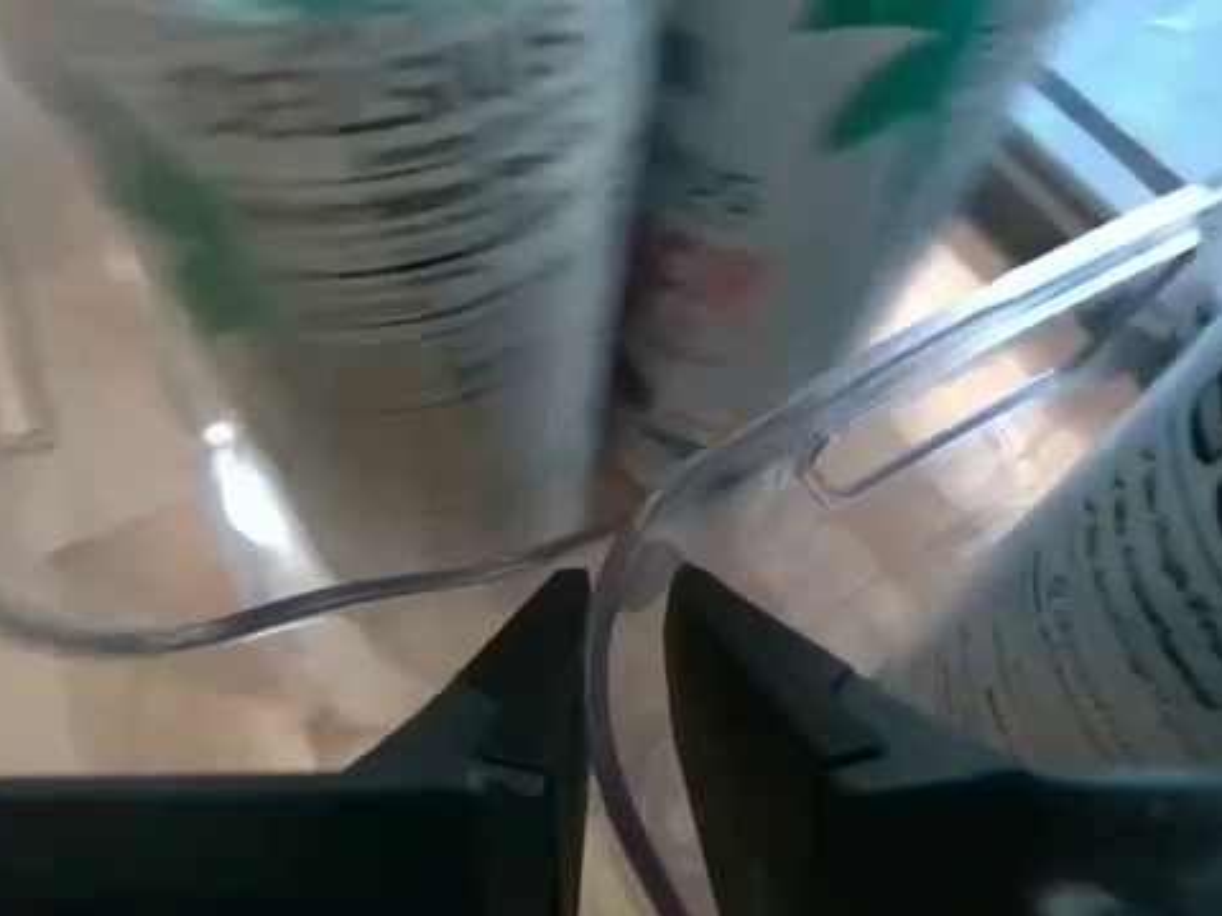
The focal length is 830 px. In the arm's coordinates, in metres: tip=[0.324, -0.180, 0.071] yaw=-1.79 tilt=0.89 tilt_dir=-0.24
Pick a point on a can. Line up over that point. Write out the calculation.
Can: at (830, 98)
Going straight down, the gripper lands at: (596, 732)
Error right in the image ≈ 0.021 m
Error up in the image ≈ 0.052 m
Image right, in the arm's axes = (cos(yaw), sin(yaw)) = (cos(-1.79), sin(-1.79)) = (-0.217, -0.976)
Image up, in the arm's axes = (-sin(yaw), cos(yaw)) = (0.976, -0.217)
Move = error right × image right + error up × image up = 0.021 × (-0.217, -0.976) + 0.052 × (0.976, -0.217) = (0.046, -0.032) m
New position = tip + move = (0.324, -0.180) + (0.046, -0.032) = (0.370, -0.212) m
Distance to move = √(0.046² + (-0.032)²) = 0.056 m
Lined up before the move (within 0.02 m)? 0.056 ≥ 0.02, so no
